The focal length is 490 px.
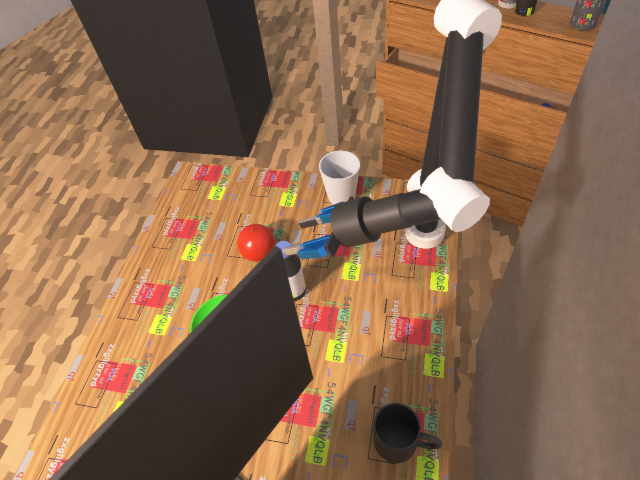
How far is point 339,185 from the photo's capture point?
106.0cm

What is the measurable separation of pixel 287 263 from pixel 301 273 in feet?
0.178

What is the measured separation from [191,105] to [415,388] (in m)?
1.838

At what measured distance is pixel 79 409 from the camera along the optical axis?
891mm

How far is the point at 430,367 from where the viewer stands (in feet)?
2.900

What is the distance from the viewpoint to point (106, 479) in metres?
0.440

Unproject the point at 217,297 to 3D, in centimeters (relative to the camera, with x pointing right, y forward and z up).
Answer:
(-20.5, 98.1, -11.5)

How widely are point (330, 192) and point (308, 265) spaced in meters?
0.176

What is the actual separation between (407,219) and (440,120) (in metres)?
0.213

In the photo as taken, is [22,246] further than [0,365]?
Yes

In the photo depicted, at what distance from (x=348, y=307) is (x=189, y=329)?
317 mm

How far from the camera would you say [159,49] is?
6.778 ft

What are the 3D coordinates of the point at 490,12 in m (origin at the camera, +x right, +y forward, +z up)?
(0.228, 0.656, 0.304)

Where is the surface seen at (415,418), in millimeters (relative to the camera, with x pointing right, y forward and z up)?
(149, 765, -278)

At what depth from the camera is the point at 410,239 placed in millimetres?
1040

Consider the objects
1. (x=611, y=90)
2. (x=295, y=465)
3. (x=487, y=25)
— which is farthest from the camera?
(x=295, y=465)

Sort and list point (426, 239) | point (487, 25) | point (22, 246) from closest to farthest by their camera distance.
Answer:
point (487, 25)
point (426, 239)
point (22, 246)

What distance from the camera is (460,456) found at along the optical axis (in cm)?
156.5

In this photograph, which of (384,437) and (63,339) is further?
(63,339)

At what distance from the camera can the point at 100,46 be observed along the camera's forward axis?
211.3 centimetres

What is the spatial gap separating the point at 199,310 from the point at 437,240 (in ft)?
1.654

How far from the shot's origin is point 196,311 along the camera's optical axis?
3.167 feet

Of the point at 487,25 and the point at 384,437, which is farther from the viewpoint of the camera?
the point at 384,437
